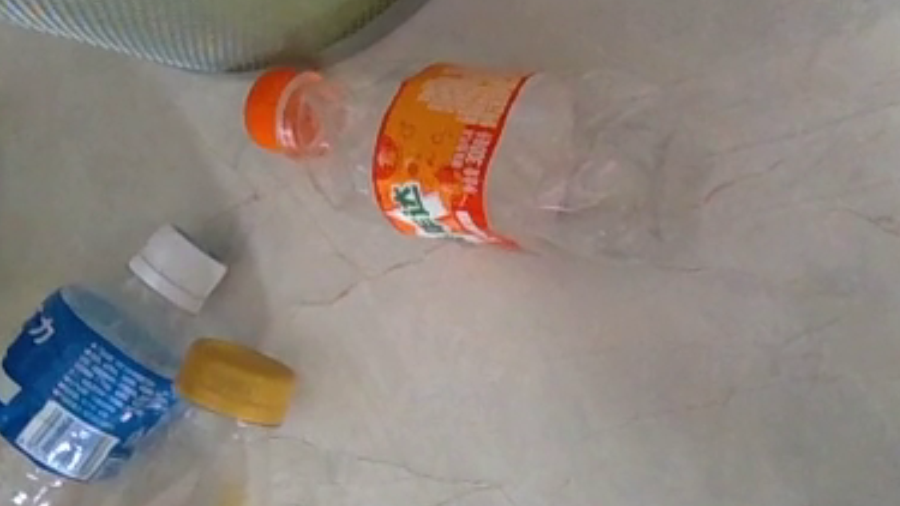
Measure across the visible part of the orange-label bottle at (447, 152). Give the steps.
True size ≈ 5.3 cm
Endpoints: (439, 237), (456, 67)
Size in the image = √((456 - 439)² + (237 - 67)²) = 171 px
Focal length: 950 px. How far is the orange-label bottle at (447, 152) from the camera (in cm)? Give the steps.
Distance = focal length × true size / size in the image = 950 × 5.3 / 171 = 29.4 cm
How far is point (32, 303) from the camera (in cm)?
40.3
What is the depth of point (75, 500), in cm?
33.6
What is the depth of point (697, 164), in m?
0.308
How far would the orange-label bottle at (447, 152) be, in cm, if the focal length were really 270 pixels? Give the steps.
Distance = focal length × true size / size in the image = 270 × 5.3 / 171 = 8.4 cm
